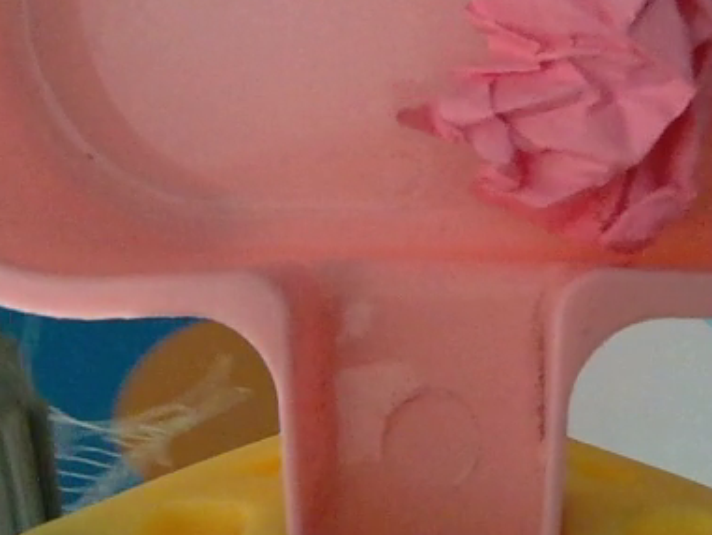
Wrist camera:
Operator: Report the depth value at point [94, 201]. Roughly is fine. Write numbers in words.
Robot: Nine centimetres.
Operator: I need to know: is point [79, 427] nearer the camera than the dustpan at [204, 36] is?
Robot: No.
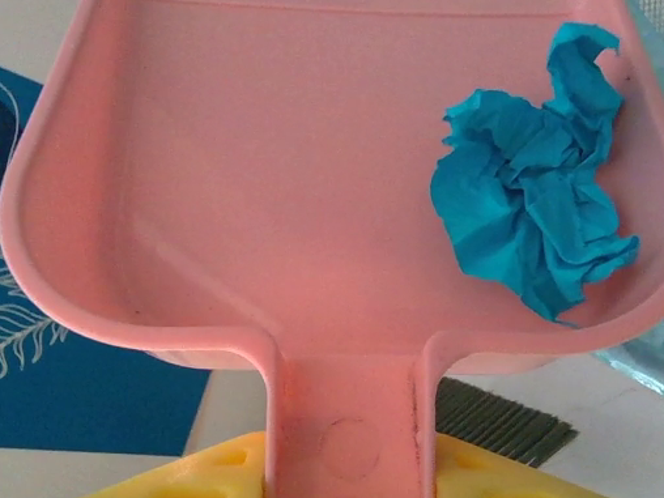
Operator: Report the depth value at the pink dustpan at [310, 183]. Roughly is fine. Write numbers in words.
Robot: Thirteen centimetres.
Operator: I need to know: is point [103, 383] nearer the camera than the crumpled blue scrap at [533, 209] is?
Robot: No.
